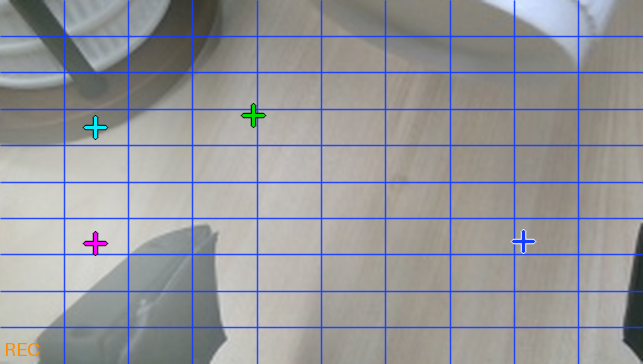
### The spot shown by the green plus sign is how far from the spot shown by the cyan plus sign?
roughly 0.049 meters

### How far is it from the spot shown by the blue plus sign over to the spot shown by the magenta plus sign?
I'd say 0.126 meters.

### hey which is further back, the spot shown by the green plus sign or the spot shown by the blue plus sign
Farther: the spot shown by the green plus sign

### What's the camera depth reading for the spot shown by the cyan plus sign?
Its depth is about 0.176 meters.

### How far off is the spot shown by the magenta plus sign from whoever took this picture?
Somewhere near 0.162 meters.

